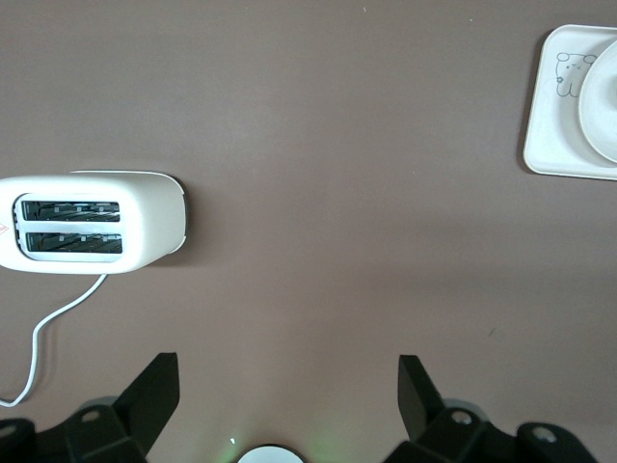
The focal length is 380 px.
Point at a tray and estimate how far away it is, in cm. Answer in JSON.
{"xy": [549, 135], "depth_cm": 58.7}
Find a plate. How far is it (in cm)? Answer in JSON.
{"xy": [602, 106], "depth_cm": 57.7}
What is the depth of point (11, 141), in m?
0.614
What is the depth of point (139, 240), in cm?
48.3
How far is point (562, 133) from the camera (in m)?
0.586
